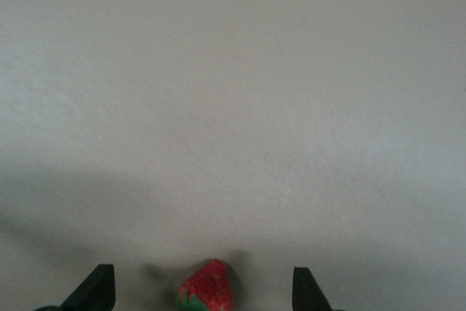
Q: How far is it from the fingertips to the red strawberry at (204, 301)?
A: 0.9 centimetres.
